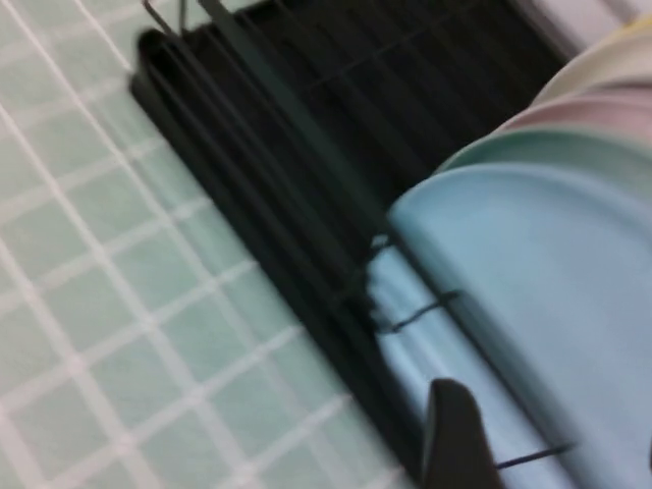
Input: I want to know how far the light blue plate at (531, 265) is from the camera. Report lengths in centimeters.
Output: 27.7 cm.
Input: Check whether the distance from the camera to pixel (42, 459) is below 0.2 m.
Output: No.
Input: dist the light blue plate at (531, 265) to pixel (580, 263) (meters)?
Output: 0.021 m.
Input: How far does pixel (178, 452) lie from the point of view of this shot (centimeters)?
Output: 33.2 cm.
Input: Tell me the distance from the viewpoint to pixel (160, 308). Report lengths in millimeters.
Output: 362 mm.
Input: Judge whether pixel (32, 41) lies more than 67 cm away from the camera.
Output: No.
